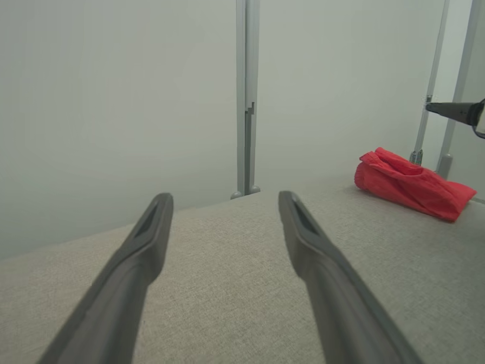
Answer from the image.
1. Judging by the image, how wide do you think the garment is? No need to be exact.
64mm
2. What's the distance from my viewpoint to the garment? No need to be exact.
382mm
